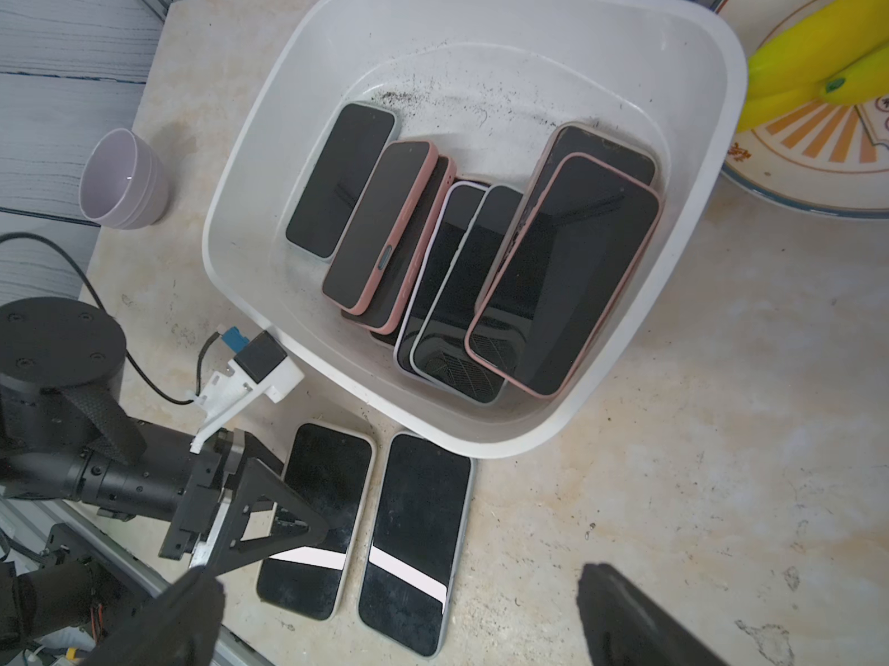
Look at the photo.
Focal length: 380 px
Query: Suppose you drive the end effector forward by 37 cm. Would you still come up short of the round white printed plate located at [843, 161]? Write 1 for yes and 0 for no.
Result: 0
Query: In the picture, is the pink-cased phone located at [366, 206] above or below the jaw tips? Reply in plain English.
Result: The pink-cased phone located at [366, 206] appears above the jaw tips in the picture.
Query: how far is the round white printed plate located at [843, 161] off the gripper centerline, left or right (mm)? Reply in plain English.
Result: Measured sideways from the fingers, the position of the round white printed plate located at [843, 161] is 264 mm right.
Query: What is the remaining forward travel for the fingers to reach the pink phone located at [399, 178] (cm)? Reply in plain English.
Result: Measured along the approach axis, the fingertips are short of the pink phone located at [399, 178] by 29.7 cm.
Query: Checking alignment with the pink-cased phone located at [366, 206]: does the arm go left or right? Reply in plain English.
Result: To center on the pink-cased phone located at [366, 206], the arm must translate left.
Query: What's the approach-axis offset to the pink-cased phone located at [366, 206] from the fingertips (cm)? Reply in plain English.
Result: The gripper's remaining advance to be level with the pink-cased phone located at [366, 206] is 30.4 cm.
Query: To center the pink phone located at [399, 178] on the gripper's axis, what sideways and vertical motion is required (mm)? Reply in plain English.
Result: The alignment correction needed for the pink phone located at [399, 178] in the gripper's frame is 5 mm left and 68 mm up.
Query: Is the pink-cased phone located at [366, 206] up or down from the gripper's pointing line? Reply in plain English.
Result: In gripper coordinates, the vertical direction toward the pink-cased phone located at [366, 206] is up.
